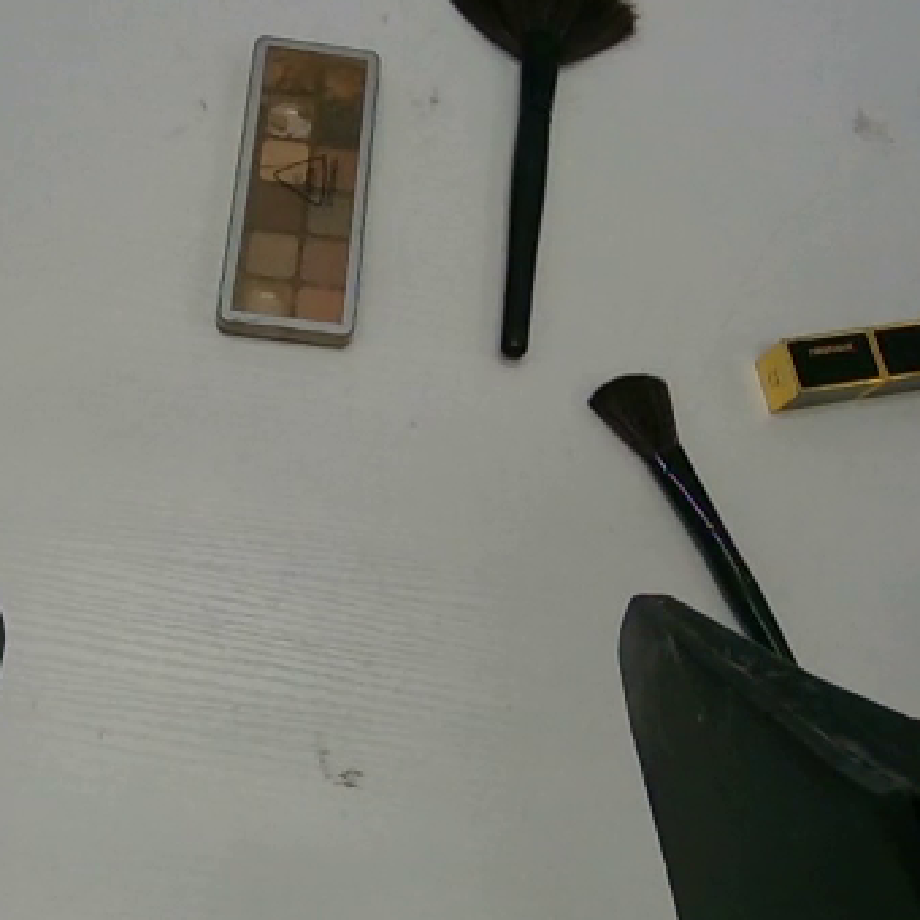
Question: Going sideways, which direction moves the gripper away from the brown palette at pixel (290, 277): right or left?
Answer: right

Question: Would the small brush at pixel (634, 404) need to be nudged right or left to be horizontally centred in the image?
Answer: left

